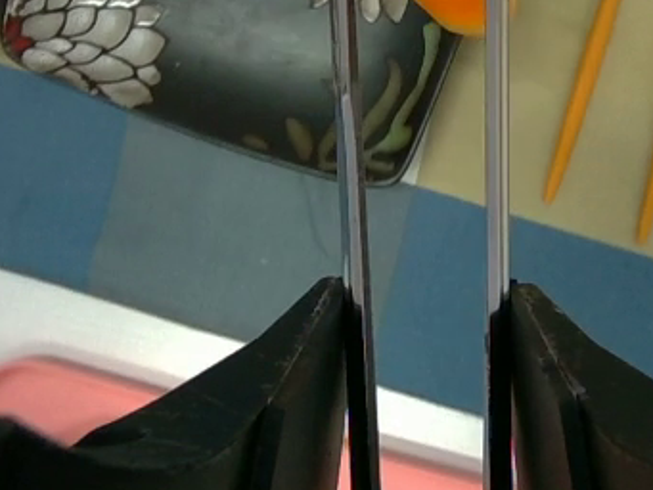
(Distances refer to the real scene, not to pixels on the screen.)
Query: how far apart the point at (142, 485) and the point at (106, 165)
Result: Straight line: 0.331 m.
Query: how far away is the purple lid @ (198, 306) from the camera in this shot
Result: The camera can't see the purple lid from here.
Query: Where in the image can you see the placemat?
Result: (644, 289)
